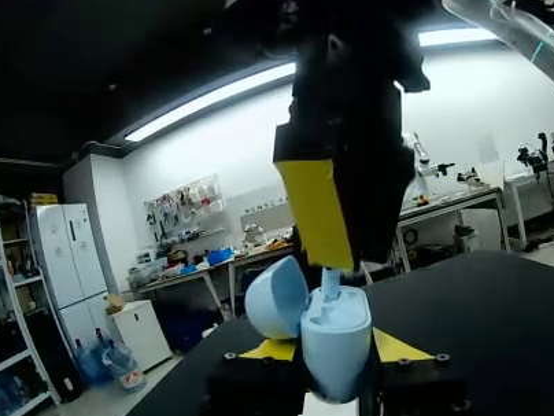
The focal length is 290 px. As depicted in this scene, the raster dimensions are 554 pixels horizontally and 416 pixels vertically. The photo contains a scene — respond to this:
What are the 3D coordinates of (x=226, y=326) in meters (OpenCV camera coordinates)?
(-0.129, 0.276, 0.647)

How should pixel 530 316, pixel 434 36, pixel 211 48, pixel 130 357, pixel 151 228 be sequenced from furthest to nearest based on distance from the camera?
pixel 151 228 > pixel 211 48 > pixel 434 36 > pixel 130 357 > pixel 530 316

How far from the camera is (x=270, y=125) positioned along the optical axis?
3272mm

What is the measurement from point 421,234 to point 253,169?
1988 millimetres

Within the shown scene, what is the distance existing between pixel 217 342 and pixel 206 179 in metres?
3.020

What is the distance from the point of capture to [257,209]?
327.0cm

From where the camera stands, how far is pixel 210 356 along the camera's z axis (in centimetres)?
48.2

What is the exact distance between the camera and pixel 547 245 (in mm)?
1868

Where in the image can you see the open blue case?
[335,337]

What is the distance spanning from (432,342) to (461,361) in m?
0.064

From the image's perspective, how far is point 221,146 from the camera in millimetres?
3424

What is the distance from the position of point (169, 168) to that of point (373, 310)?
360.2cm

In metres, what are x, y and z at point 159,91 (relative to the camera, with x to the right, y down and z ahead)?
(-1.517, -1.422, 3.196)

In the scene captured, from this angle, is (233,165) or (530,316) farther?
(233,165)

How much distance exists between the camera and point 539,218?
2.444 meters

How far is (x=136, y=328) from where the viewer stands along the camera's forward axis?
233.8 cm

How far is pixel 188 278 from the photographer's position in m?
2.787

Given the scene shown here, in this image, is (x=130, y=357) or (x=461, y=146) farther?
(x=461, y=146)
